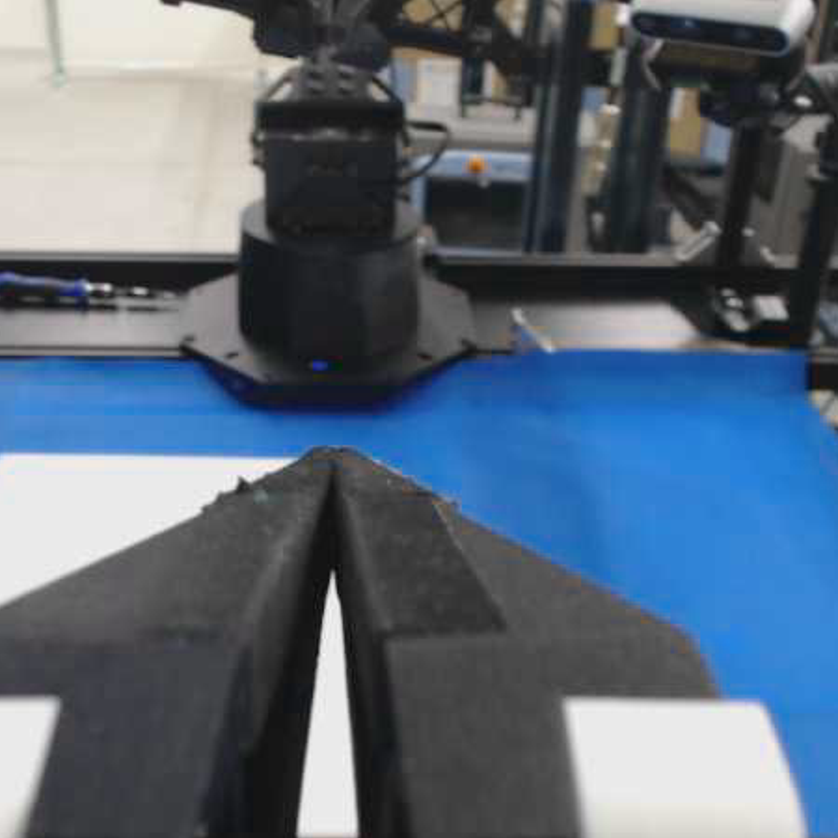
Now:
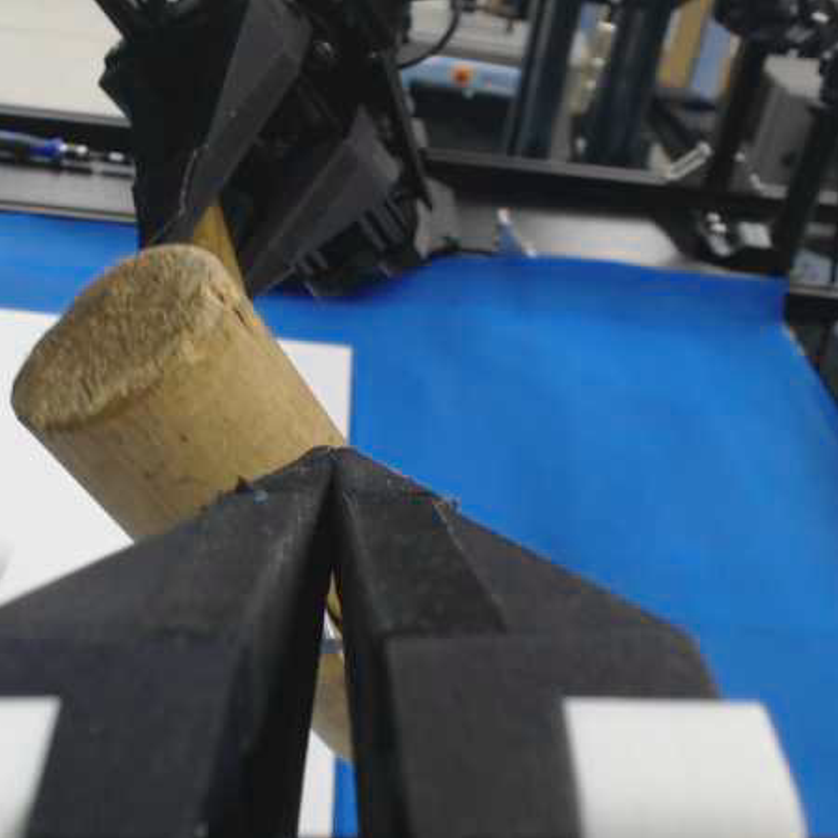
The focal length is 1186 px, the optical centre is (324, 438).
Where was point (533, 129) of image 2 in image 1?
[548, 213]
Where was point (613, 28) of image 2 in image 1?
[616, 109]
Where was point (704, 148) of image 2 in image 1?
[712, 226]
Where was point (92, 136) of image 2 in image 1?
[114, 274]
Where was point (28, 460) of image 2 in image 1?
hidden
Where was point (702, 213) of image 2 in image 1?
[717, 290]
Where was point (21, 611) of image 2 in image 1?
on the gripper
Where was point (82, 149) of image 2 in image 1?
[107, 287]
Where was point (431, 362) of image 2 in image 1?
[458, 467]
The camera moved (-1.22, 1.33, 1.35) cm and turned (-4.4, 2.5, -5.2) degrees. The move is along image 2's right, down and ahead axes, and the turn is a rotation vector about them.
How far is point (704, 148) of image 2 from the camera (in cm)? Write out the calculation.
Match in image 1: (712, 226)
Lens distortion: small
Corrected for the turn = (712, 226) rotated by (4.4, -2.5, 5.2) degrees = (683, 168)
Parallax in x = 683 - 704 = -21 px
Pixels from centre = 683 - 324 = 359 px
Depth = (focal length * move right - pixels from centre * move ahead) / parallax = (1186 * (-1.22) - 359 * 1.35) / (-21) = (-1446.92 - 484.65) / (-21) = -1931.57 / (-21) = 92.0 cm
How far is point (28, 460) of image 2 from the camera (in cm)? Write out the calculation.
Match in image 1: hidden, so can't triangulate
Depth ≈ 55.2 cm
